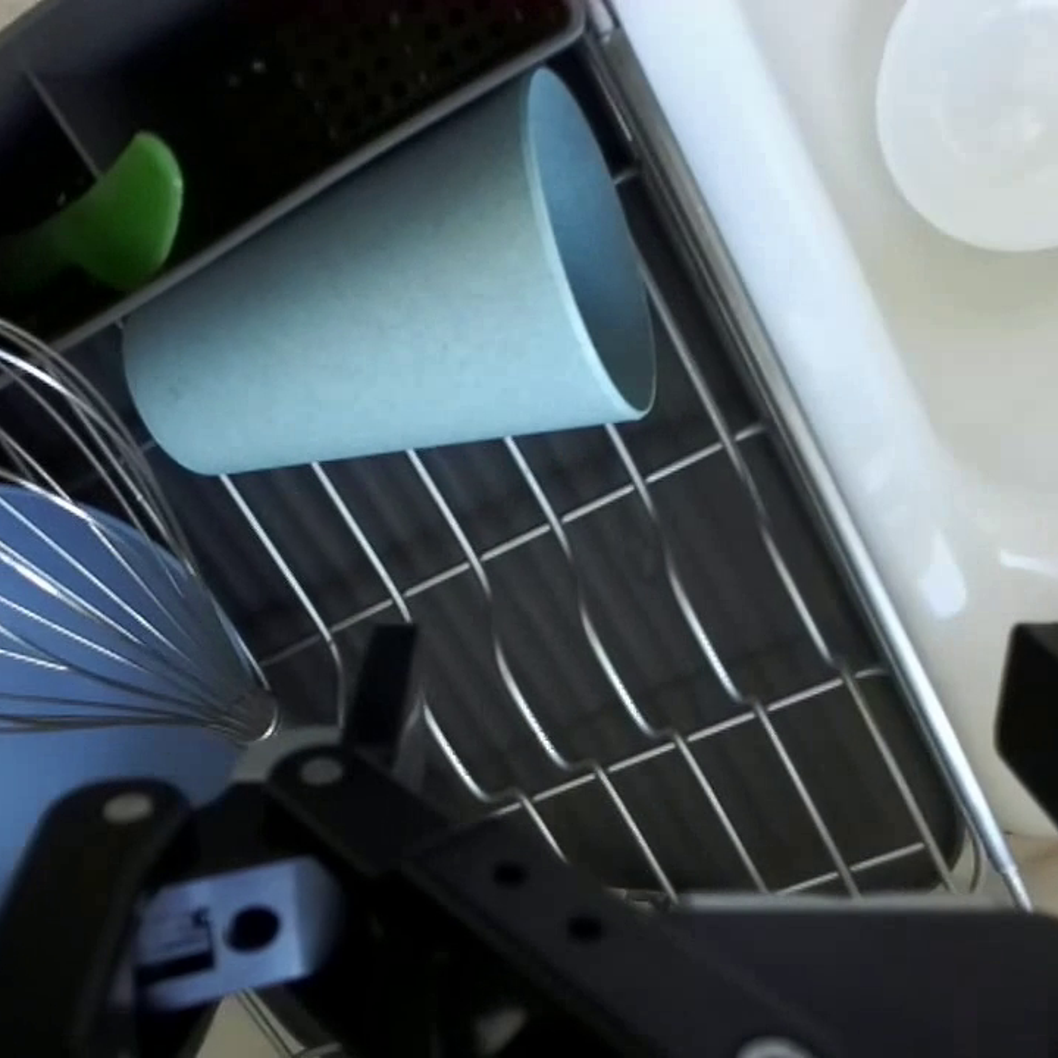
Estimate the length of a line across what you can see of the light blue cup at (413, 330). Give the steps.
Real size ≈ 13.9 cm
Edge pixels: (168, 453), (623, 226)
Apparent size = √((623 − 168)² + (453 − 226)²) = 508 px
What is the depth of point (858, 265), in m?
0.35
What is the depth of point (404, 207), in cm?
24.4
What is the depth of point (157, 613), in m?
0.34
